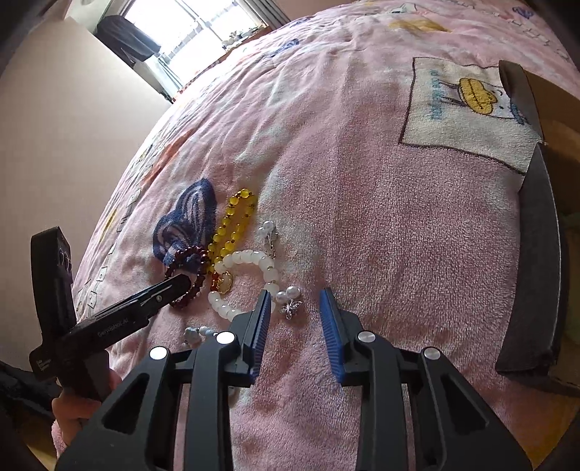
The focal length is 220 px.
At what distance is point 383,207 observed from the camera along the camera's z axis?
112 mm

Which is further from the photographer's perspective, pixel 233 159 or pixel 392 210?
pixel 233 159

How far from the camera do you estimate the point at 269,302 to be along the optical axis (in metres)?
0.110

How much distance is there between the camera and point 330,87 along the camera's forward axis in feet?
0.633

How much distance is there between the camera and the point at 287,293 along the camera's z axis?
133 millimetres

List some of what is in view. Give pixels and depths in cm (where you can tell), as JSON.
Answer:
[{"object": "yellow bracelet", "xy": [232, 225]}, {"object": "dark open box", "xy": [536, 254]}, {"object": "white bracelet", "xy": [250, 259]}, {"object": "silver charm", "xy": [290, 308], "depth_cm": 12.8}, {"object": "pale blue-white bracelet", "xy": [195, 333]}]

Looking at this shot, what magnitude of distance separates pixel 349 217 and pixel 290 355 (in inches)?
3.35

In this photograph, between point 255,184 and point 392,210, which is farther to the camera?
point 255,184

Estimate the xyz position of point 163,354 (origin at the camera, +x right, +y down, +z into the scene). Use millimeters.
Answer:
(-46, 41, 62)

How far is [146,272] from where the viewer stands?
23.6cm

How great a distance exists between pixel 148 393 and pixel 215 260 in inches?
5.68

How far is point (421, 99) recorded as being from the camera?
13.2 cm

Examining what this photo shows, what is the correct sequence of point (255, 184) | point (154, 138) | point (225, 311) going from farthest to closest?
point (154, 138), point (255, 184), point (225, 311)

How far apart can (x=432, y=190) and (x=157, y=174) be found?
0.459 m

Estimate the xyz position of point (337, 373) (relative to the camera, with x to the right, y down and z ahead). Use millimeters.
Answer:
(17, 49, 69)

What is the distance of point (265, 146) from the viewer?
0.200 meters

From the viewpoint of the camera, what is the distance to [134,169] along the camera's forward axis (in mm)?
602

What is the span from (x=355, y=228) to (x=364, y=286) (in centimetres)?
3.2
